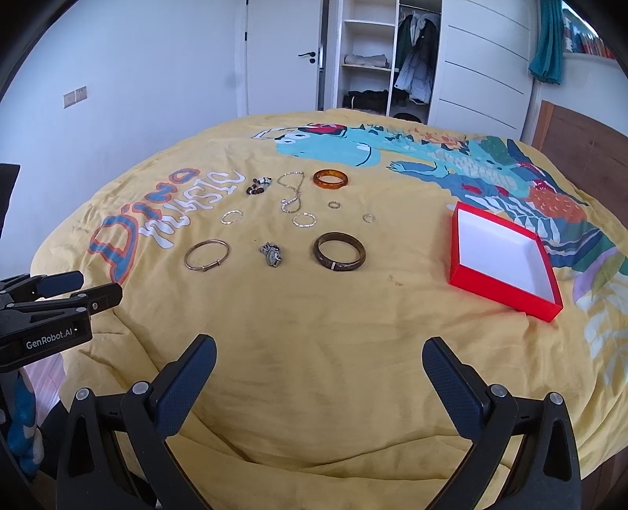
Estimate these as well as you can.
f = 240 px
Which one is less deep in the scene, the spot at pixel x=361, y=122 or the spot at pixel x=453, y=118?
The spot at pixel x=361, y=122
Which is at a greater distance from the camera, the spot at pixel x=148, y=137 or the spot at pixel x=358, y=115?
The spot at pixel x=148, y=137
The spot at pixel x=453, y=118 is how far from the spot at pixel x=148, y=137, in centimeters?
Around 214.1 centimetres
